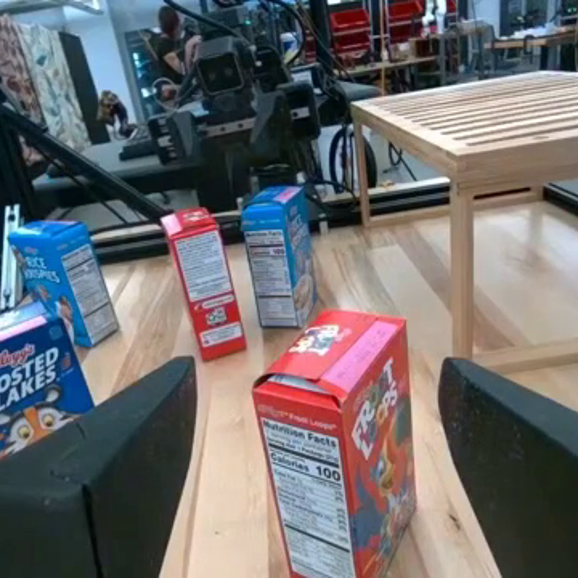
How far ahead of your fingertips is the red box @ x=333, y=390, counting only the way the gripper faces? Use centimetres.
approx. 7.7 cm
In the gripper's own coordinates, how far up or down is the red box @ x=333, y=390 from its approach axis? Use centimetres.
4.8 cm down
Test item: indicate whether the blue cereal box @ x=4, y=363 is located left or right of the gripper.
left
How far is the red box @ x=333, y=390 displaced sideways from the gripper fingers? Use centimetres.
1.3 cm right
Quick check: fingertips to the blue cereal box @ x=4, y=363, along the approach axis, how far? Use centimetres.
approx. 16.7 cm
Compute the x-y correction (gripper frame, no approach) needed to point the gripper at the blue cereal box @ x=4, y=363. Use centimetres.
16.3 cm left; 8.5 cm down
